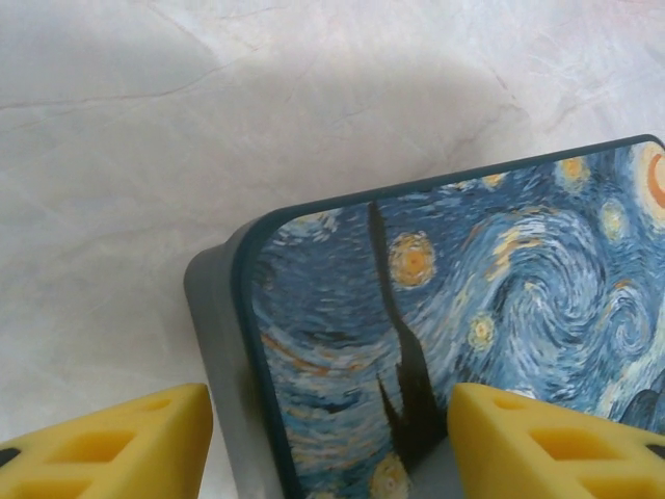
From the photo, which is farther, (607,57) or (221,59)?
(607,57)

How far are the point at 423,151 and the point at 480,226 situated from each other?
102 millimetres

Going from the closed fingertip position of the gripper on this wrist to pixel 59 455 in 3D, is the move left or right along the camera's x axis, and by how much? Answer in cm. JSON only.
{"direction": "left", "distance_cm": 4.3}

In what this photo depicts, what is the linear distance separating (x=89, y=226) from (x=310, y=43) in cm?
11.2

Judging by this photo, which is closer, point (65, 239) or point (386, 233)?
point (386, 233)

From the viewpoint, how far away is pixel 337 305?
0.273 ft

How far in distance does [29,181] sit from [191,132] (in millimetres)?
52

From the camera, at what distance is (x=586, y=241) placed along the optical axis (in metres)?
0.122

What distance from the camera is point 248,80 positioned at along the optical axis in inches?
6.13

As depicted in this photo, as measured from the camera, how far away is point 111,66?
0.133 metres

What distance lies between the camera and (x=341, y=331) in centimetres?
8.3

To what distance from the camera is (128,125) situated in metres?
0.134

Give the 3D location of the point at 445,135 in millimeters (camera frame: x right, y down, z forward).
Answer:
(59, -57, 202)

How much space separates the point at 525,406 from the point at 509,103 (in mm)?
200

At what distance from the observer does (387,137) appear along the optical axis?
18.5 cm

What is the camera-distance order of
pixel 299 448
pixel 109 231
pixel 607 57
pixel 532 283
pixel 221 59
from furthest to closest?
pixel 607 57 > pixel 221 59 > pixel 109 231 > pixel 532 283 > pixel 299 448

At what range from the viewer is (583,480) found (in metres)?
0.057

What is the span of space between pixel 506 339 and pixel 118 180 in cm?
12.5

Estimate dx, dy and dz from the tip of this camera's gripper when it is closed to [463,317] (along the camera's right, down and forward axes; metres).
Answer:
(0.032, -0.019, 0.004)

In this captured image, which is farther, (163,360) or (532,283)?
(163,360)

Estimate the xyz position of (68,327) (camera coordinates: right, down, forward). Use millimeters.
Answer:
(-78, 23, 122)

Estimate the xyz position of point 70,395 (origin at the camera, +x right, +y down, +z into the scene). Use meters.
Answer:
(-0.077, 0.043, 0.121)

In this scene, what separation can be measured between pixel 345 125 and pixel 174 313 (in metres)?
0.103

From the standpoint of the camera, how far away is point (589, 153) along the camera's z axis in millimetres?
126

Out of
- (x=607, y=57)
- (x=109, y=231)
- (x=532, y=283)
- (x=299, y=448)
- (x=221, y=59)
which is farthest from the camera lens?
(x=607, y=57)

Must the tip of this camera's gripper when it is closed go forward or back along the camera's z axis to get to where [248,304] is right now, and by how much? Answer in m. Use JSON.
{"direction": "back", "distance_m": 0.018}

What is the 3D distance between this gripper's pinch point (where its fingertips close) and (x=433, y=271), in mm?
39
